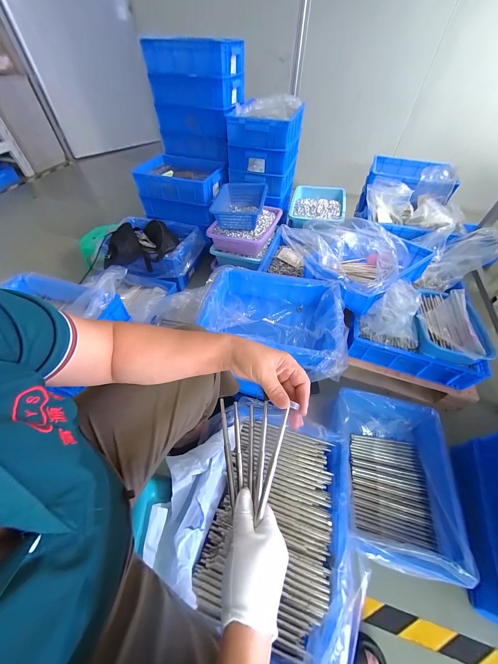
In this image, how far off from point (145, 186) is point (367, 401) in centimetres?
146.0

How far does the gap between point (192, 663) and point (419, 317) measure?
36.07 inches

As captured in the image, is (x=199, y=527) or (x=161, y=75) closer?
(x=199, y=527)

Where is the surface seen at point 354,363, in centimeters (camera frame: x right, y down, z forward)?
(40.0, 12.1, 87.9)

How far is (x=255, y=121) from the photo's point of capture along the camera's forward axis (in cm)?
101.2

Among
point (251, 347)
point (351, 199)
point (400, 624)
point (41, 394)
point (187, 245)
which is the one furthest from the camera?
point (351, 199)

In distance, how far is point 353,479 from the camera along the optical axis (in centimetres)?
71.0

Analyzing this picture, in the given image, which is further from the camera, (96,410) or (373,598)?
(373,598)

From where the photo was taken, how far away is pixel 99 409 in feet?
1.20

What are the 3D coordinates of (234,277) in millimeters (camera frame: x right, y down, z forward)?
(-54, -200, 855)

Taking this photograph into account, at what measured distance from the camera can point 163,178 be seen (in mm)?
1197

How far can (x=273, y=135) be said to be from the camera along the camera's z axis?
1014mm

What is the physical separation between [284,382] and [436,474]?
2.386 feet

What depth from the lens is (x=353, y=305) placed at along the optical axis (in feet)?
2.66

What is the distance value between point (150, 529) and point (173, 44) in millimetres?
1730

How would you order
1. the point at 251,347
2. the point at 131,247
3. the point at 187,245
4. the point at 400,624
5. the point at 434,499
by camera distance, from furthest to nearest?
the point at 187,245 > the point at 131,247 > the point at 434,499 > the point at 400,624 > the point at 251,347

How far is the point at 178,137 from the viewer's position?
4.277ft

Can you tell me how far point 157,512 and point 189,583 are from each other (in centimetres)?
12.6

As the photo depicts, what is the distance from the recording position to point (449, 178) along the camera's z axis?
1.08m

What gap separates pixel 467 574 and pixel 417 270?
879 mm

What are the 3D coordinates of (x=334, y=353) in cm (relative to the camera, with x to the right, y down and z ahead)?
(23.0, 5.9, 62.3)

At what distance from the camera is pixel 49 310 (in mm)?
253
